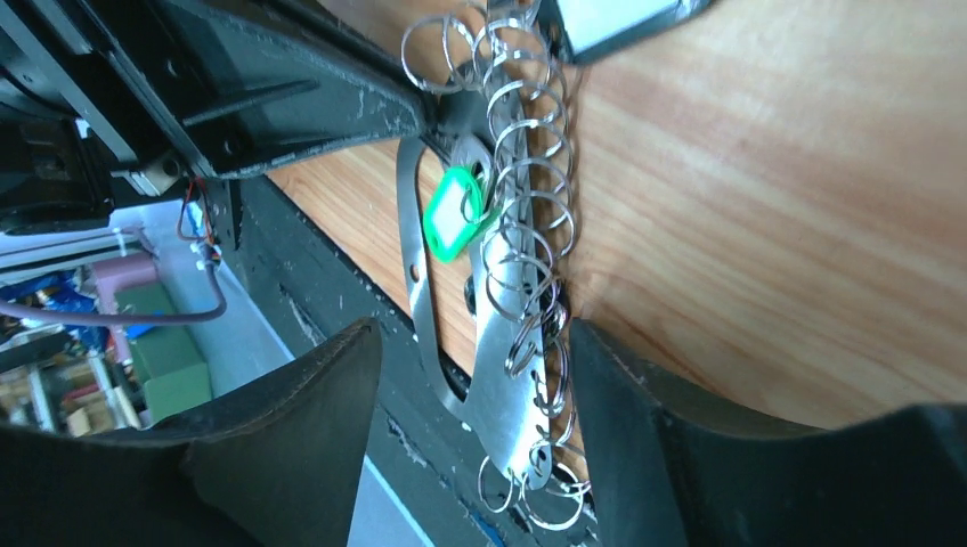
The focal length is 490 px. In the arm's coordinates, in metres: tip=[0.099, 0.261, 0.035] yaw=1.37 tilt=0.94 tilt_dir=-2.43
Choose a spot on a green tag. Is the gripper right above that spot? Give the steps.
Green tag: at (448, 230)
Where the gripper would land: (508, 309)
Error right in the picture ≈ -0.030 m
Error up in the picture ≈ 0.020 m
Picture right, in the arm's axes = (cos(yaw), sin(yaw)) = (cos(1.37), sin(1.37)) = (0.199, 0.980)
Picture up, in the arm's axes = (-sin(yaw), cos(yaw)) = (-0.980, 0.199)
Move = error right * picture right + error up * picture up = -0.030 * (0.199, 0.980) + 0.020 * (-0.980, 0.199) = (-0.026, -0.025) m
Target = tip + move = (0.099, 0.261) + (-0.026, -0.025) = (0.073, 0.236) m
Distance to move = sqrt((-0.026)^2 + (-0.025)^2) = 0.036 m
Lined up (within 0.02 m)? 0.036 >= 0.02, so no
